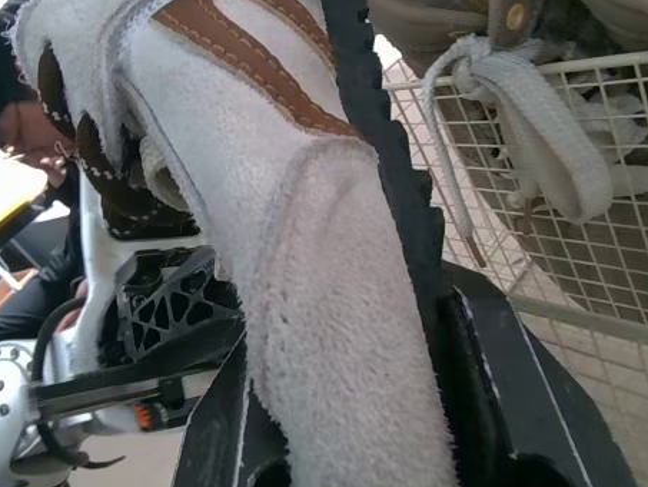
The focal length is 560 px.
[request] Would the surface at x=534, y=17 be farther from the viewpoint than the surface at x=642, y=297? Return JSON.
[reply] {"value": false}
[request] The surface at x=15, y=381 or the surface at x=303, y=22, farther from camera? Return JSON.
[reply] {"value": "surface at x=15, y=381"}
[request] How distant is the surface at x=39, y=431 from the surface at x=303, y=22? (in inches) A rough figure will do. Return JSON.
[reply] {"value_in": 9}
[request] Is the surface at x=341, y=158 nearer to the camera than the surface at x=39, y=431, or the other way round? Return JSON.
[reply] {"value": "surface at x=341, y=158"}
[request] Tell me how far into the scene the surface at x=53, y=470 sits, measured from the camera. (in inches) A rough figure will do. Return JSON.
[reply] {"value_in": 11}
